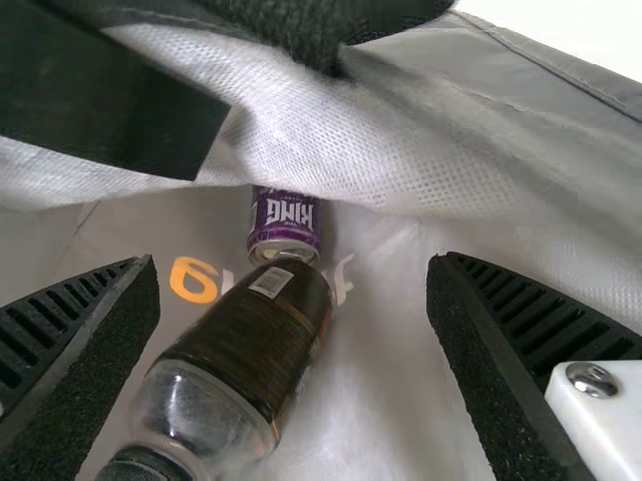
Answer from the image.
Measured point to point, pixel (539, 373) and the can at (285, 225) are 18.3 cm apart.
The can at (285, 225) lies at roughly 24.0 cm from the camera.
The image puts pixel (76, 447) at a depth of 7.3 cm.
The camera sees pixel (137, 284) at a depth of 10.2 cm.
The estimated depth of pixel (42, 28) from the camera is 6.8 cm.
